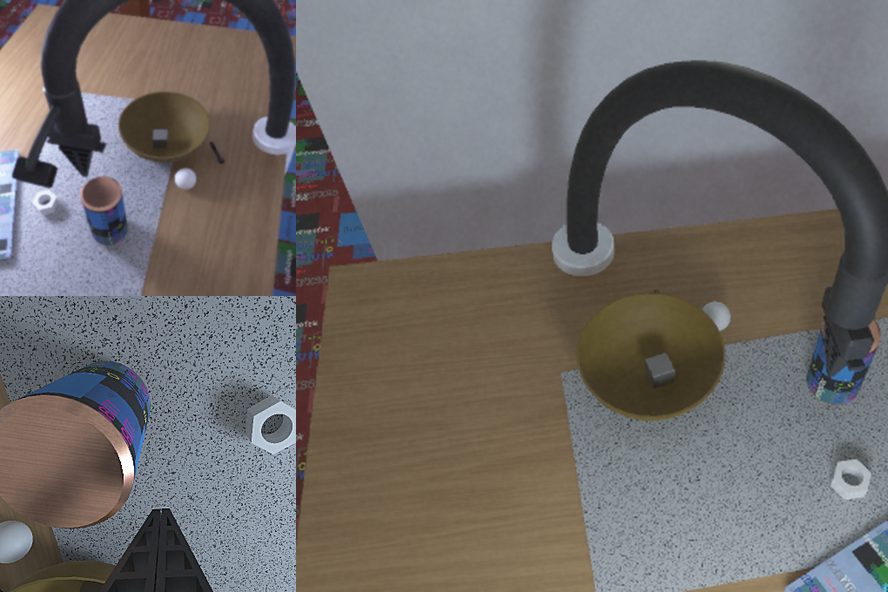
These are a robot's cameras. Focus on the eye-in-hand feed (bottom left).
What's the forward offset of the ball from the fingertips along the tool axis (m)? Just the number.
0.071
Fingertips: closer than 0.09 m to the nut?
no
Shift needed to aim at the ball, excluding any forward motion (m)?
left: 0.142, down: 0.086
